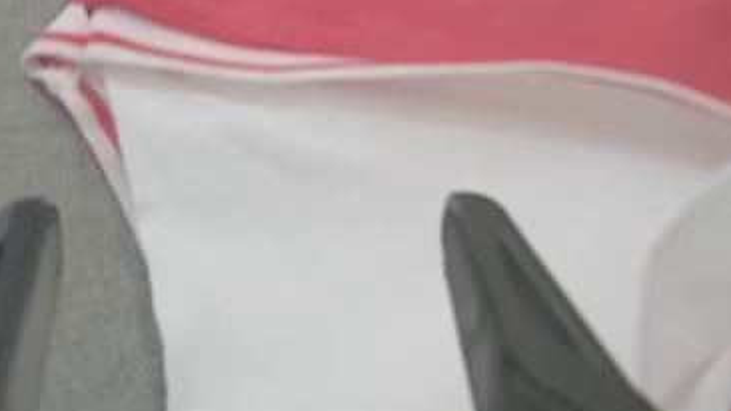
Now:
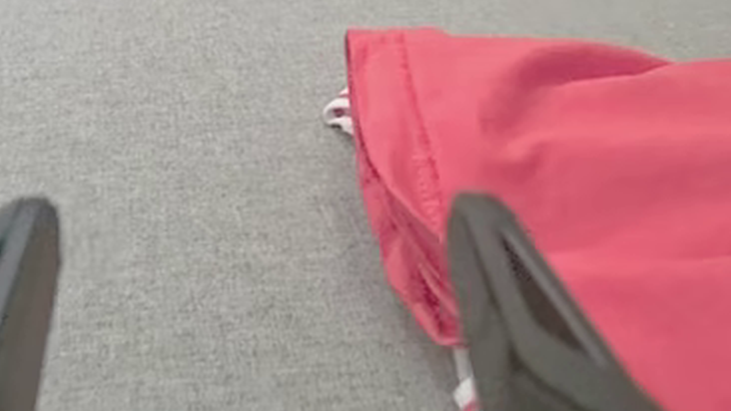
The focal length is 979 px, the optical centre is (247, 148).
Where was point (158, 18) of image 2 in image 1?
out of view
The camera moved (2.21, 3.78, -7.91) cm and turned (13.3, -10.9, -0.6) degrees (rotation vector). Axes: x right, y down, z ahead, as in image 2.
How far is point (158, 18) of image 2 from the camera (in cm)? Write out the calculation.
Match in image 1: out of view, so can't triangulate
Depth by eye ≈ 38.7 cm
